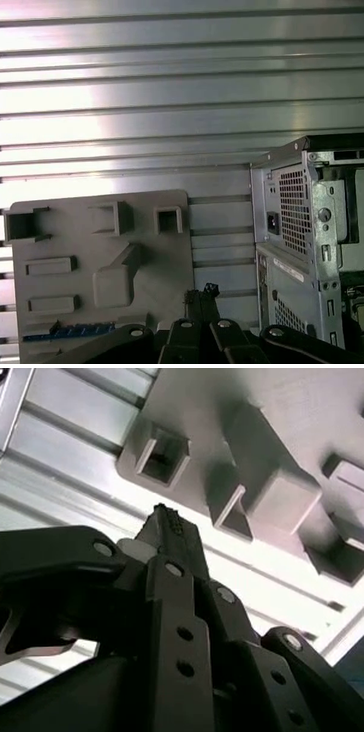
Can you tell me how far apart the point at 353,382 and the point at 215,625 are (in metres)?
0.284

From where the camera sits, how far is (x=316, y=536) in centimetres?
40.3

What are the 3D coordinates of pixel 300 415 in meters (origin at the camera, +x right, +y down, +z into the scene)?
(0.084, -0.096, 0.352)

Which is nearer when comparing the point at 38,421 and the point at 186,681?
the point at 186,681

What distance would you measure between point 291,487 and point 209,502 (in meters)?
0.152

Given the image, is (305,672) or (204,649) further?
(305,672)

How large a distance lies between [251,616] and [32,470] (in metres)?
0.235

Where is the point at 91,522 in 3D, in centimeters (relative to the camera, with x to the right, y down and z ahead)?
(-7.5, -2.3, 39.3)

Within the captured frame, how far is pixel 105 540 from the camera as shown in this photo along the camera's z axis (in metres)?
0.122

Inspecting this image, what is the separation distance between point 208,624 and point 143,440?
9.30 inches

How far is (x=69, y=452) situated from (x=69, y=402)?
0.124 feet

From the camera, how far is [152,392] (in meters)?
0.339

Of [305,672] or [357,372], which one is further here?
[357,372]

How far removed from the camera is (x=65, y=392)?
0.340 metres

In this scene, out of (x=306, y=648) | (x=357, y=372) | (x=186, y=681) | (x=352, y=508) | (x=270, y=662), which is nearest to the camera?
(x=186, y=681)

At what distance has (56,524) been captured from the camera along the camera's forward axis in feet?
1.284

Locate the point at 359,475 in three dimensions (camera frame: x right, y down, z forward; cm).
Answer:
(13.0, -5.5, 36.7)

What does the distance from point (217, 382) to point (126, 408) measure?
0.220 feet

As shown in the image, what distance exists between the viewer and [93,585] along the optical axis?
112mm

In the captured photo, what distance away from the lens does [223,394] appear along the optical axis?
0.342 m

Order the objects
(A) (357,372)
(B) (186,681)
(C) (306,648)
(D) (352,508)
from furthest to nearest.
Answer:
1. (D) (352,508)
2. (A) (357,372)
3. (C) (306,648)
4. (B) (186,681)

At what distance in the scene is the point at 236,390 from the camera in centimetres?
34.1

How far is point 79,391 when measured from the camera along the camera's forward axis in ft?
1.116
